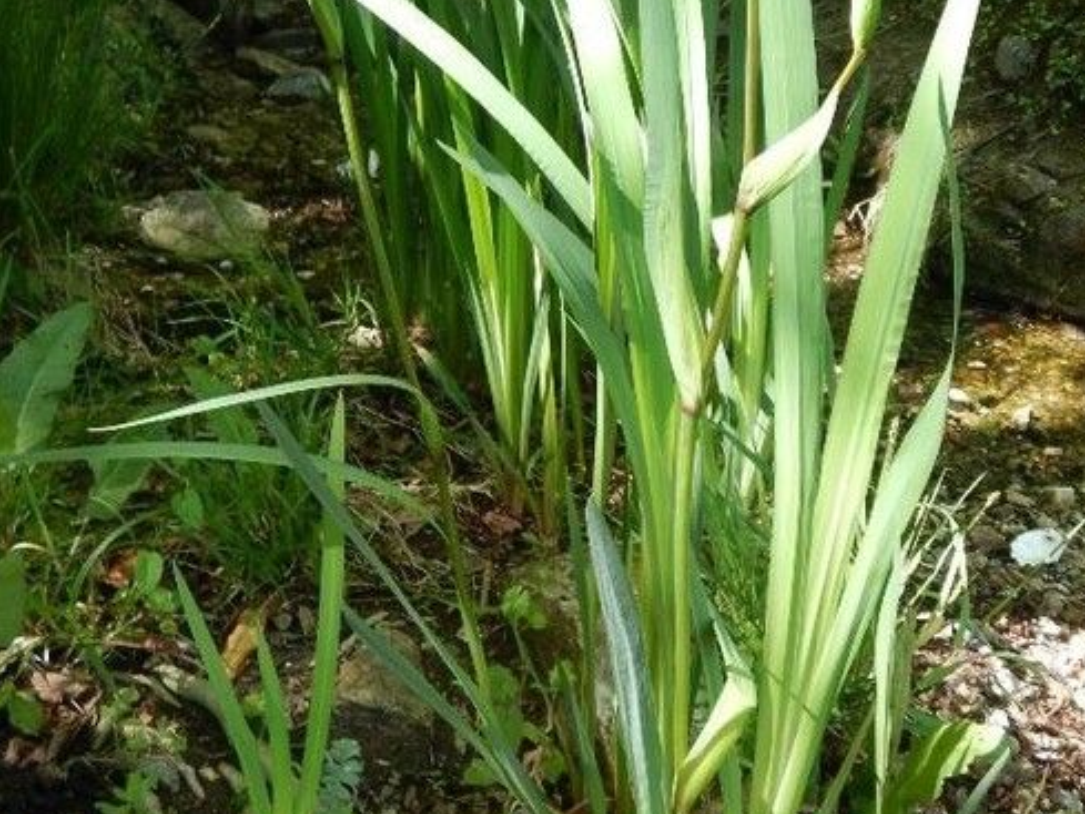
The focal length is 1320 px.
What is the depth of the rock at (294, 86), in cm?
320.3
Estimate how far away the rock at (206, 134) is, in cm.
285.7
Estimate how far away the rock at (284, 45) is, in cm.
374.8
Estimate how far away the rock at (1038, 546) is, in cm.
165.6
